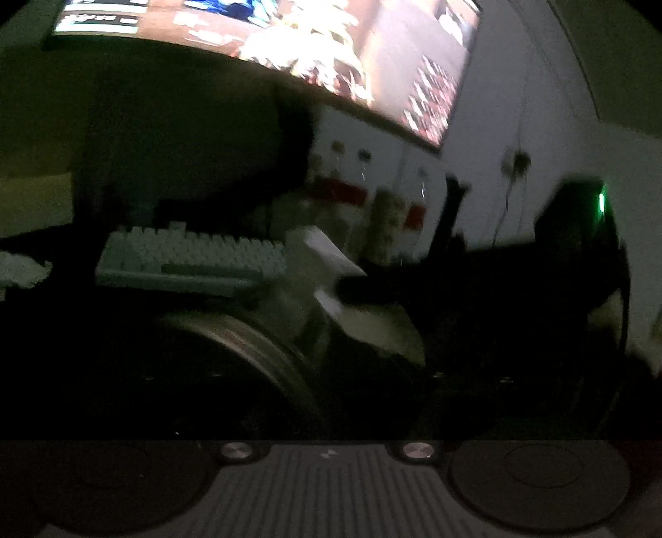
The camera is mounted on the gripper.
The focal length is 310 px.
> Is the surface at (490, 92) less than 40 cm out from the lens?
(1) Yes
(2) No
2
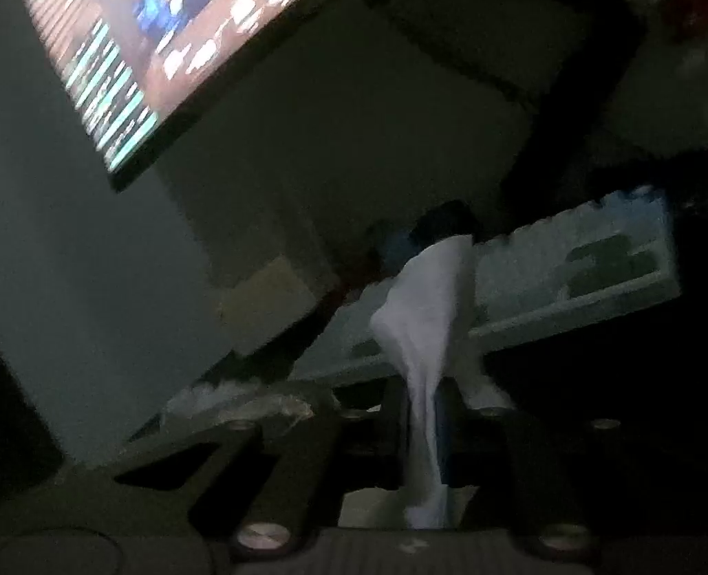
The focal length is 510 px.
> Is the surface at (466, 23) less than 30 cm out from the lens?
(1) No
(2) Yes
1
